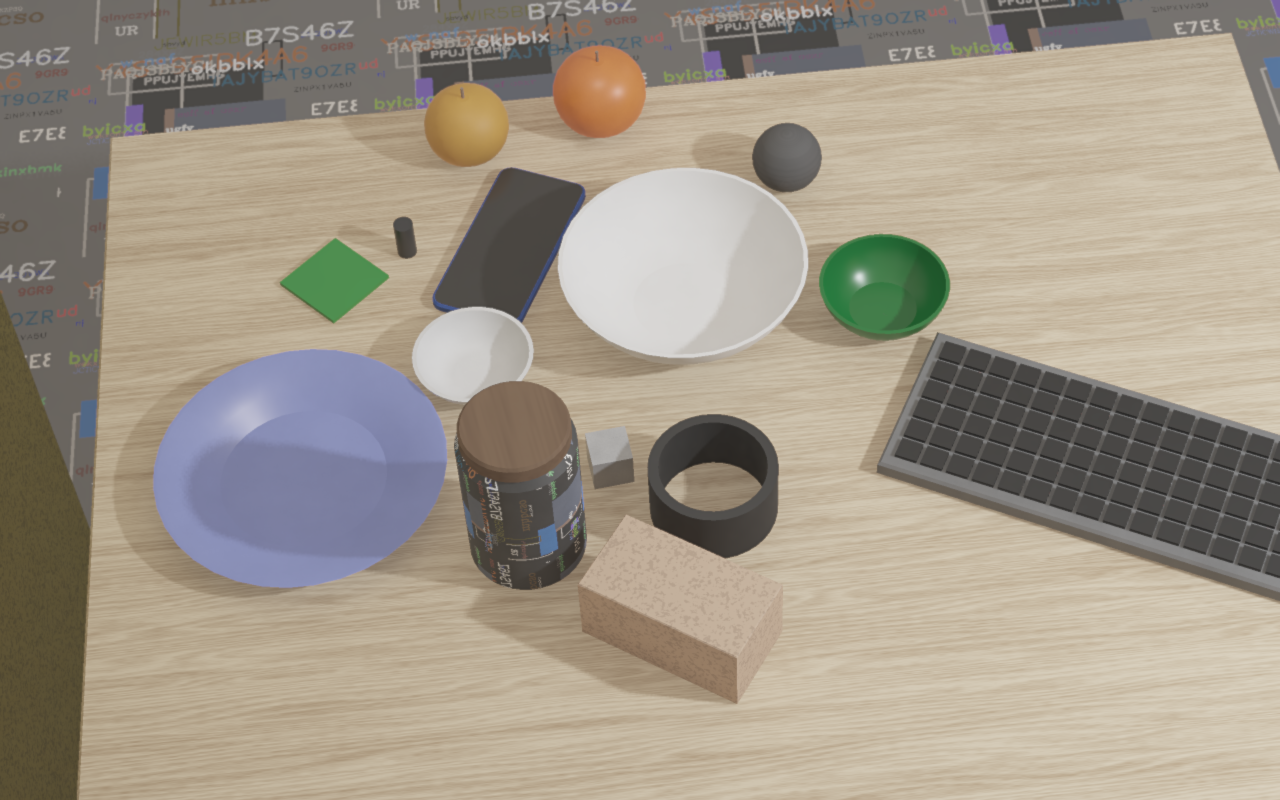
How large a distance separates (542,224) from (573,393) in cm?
16.1

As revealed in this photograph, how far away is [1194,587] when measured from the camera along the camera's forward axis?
5.507ft

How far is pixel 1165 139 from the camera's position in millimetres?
1933

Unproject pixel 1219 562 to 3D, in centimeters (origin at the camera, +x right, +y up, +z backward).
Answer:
(39.5, -11.1, -167.4)

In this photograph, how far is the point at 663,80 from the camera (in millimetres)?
2886

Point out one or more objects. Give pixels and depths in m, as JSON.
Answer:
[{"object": "keyboard", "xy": [1093, 462], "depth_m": 1.728}, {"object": "tile", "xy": [334, 280], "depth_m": 1.870}]

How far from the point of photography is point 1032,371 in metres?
1.776

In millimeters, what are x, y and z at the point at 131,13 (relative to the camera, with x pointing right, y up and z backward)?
(-620, 471, -2989)

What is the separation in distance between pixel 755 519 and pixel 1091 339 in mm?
312

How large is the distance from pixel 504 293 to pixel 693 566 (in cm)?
32.1

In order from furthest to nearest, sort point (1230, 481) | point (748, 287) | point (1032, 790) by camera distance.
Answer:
point (748, 287), point (1230, 481), point (1032, 790)

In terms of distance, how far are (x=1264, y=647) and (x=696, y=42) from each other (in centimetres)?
145.0

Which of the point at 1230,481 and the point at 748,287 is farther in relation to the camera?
the point at 748,287

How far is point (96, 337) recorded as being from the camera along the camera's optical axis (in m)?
2.678

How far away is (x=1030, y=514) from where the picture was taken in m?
1.707

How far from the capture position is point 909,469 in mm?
1730

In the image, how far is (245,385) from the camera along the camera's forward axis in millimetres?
1796

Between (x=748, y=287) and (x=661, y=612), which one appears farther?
(x=748, y=287)
